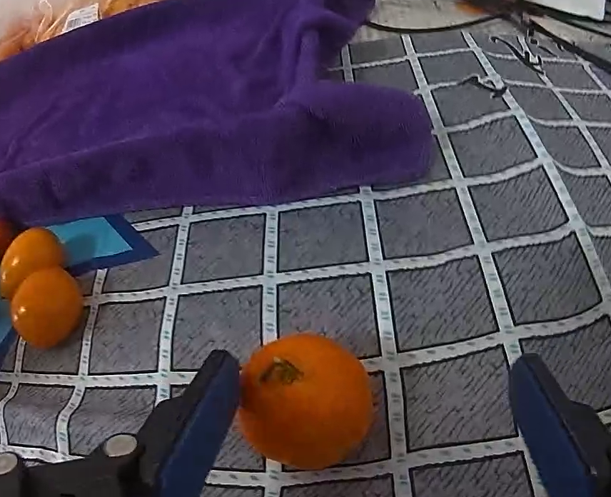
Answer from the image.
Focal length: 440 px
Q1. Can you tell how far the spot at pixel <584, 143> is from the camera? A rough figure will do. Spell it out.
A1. one hundred ninety-two millimetres

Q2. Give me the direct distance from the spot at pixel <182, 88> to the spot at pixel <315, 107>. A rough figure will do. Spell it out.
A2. one hundred thirty-one millimetres

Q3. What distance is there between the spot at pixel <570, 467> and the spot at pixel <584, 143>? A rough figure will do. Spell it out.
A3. one hundred eighty-eight millimetres

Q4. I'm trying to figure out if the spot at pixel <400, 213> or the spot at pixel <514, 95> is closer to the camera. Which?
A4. the spot at pixel <400, 213>

